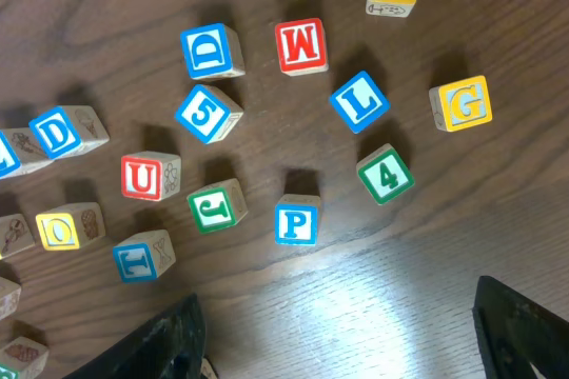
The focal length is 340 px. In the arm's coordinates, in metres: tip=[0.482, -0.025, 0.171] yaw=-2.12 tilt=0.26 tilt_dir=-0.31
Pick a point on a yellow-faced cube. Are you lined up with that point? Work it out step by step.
Yellow-faced cube: pixel (71, 225)
Spot straight below the gripper: (344, 193)
Offset right in the picture ≈ -0.208 m
Offset up in the picture ≈ -0.023 m
Picture right, in the arm's axes = (cos(yaw), sin(yaw)) = (cos(-2.12), sin(-2.12)) = (-0.522, -0.853)
Picture up, in the arm's axes = (-sin(yaw), cos(yaw)) = (0.853, -0.522)
Move = offset right × picture right + offset up × picture up = -0.208 × (-0.522, -0.853) + (-0.023) × (0.853, -0.522) = (0.089, 0.189) m
Goal = tip + move = (0.482, -0.025) + (0.089, 0.189) = (0.571, 0.164) m
Length of the move = √(0.089² + 0.189²) = 0.209 m
Lined up (within 0.02 m)? 0.209 ≥ 0.02, so no
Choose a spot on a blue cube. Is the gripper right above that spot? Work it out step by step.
Blue cube: pixel (211, 46)
Spot straight below the gripper: (344, 193)
Offset right in the picture ≈ -0.087 m
Offset up in the picture ≈ 0.102 m
Picture right, in the arm's axes = (cos(yaw), sin(yaw)) = (cos(-2.12), sin(-2.12)) = (-0.522, -0.853)
Picture up, in the arm's axes = (-sin(yaw), cos(yaw)) = (0.853, -0.522)
Move = offset right × picture right + offset up × picture up = -0.087 × (-0.522, -0.853) + 0.102 × (0.853, -0.522) = (0.132, 0.021) m
Goal = tip + move = (0.482, -0.025) + (0.132, 0.021) = (0.614, -0.004) m
Length of the move = √(0.132² + 0.021²) = 0.134 m
Lined up (within 0.02 m)? 0.134 ≥ 0.02, so no
